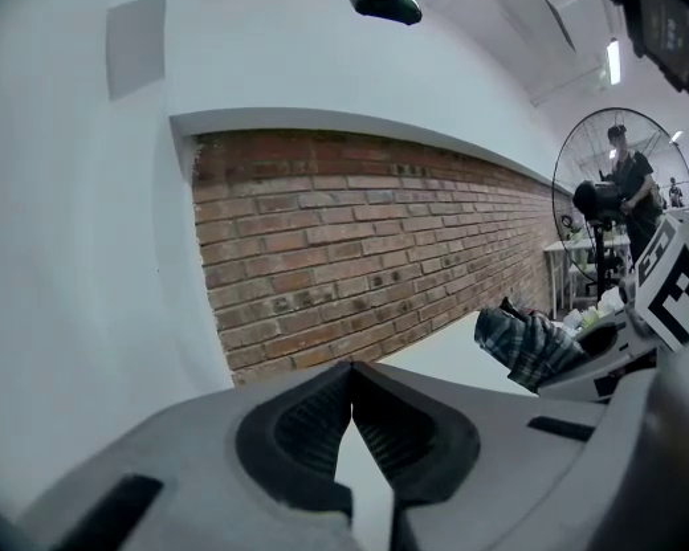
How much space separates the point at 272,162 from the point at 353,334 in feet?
1.982

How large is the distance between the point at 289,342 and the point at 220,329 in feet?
0.642

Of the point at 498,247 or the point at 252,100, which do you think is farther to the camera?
the point at 498,247

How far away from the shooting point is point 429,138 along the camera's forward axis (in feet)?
2.207

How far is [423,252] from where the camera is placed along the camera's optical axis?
0.762m

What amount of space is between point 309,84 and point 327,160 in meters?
0.249

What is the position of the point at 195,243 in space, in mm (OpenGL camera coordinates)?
(-399, 83, -461)

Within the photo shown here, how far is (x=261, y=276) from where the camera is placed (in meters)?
0.537

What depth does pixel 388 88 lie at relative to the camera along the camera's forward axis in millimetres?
540

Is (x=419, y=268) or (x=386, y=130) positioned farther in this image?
(x=419, y=268)

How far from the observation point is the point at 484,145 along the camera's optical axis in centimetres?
77.8

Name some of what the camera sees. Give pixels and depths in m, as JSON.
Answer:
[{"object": "umbrella", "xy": [529, 341], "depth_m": 0.151}]

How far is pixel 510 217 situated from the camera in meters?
1.108

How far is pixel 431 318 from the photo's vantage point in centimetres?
77.1

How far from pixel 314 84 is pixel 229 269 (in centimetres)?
58.6

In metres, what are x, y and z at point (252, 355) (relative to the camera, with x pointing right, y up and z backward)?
(-0.260, -0.228, -0.519)

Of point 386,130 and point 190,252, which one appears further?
point 386,130

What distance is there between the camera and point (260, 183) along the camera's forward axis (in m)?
0.534
